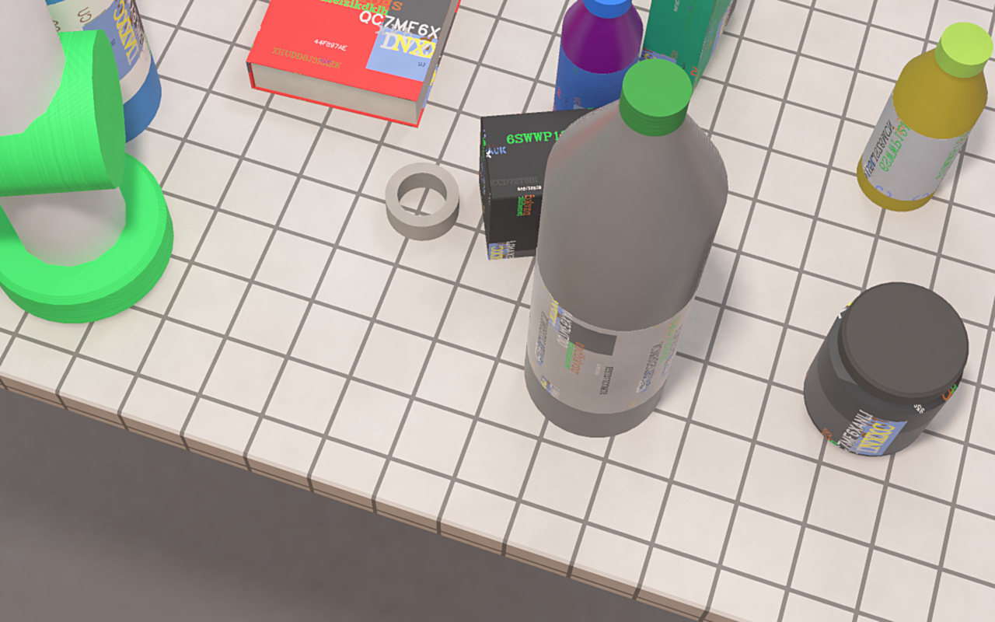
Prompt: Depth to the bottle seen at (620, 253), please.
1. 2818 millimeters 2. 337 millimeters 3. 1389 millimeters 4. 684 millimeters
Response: 4

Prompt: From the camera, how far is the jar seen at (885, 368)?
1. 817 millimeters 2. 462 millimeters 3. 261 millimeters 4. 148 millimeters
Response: 1

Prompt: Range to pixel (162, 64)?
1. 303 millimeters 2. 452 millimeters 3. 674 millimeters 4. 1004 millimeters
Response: 4

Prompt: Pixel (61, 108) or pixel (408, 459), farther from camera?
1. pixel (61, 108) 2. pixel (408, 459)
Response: 2

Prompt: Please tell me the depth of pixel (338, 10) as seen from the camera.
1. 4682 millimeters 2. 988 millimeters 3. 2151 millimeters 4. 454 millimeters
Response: 2

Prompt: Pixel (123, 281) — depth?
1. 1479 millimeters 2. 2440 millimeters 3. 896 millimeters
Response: 3

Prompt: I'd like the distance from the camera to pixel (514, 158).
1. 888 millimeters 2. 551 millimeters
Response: 1

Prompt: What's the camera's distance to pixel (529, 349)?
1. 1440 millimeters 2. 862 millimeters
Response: 2

